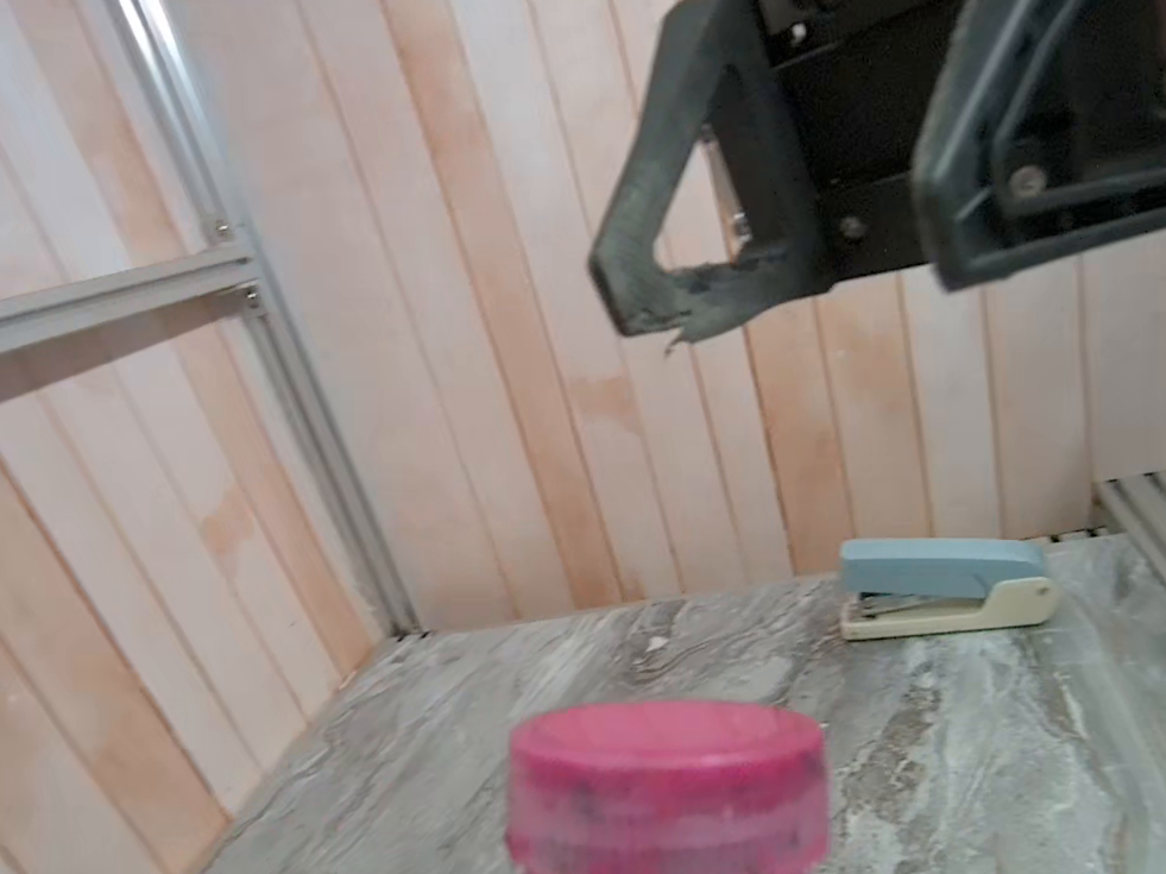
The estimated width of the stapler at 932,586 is 6.3 centimeters.
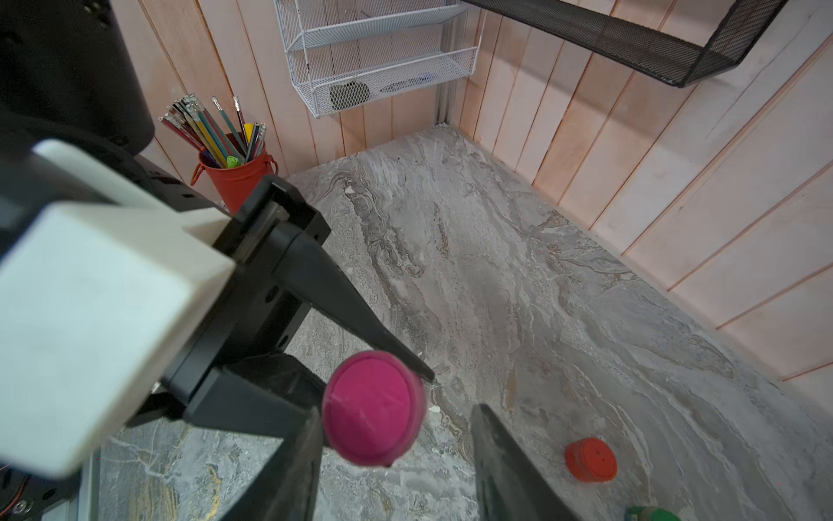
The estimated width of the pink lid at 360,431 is 3.4 centimeters.
